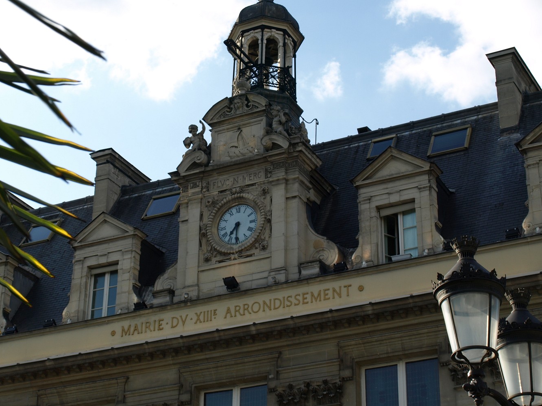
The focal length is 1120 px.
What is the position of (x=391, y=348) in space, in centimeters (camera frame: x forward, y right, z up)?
(2377, 254, -305)

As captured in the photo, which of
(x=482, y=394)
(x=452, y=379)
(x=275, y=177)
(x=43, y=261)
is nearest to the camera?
(x=482, y=394)

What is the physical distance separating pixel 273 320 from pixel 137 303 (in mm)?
4247

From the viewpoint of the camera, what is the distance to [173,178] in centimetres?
2827

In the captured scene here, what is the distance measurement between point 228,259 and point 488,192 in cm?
628

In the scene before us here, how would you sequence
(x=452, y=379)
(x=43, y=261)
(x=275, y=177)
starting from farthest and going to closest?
1. (x=43, y=261)
2. (x=275, y=177)
3. (x=452, y=379)

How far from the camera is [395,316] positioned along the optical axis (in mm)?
23831

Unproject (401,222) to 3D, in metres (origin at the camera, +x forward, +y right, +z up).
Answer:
(25.64, 2.98, -0.45)

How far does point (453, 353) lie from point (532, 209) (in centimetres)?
1315

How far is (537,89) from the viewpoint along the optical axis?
30.2 meters

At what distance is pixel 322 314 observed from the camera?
955 inches

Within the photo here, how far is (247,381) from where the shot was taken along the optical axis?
25037 millimetres

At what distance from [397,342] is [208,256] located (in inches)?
216

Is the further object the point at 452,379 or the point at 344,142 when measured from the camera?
the point at 344,142

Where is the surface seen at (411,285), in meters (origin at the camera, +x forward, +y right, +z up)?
(23.97, 2.98, -1.75)

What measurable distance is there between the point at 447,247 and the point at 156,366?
7.23 m

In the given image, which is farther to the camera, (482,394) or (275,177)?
(275,177)

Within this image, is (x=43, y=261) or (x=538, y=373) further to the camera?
(x=43, y=261)

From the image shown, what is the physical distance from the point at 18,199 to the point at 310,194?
704 centimetres

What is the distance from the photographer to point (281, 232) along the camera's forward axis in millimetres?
26260

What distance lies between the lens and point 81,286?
28.6m

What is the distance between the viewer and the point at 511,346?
475 inches

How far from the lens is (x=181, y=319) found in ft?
85.8
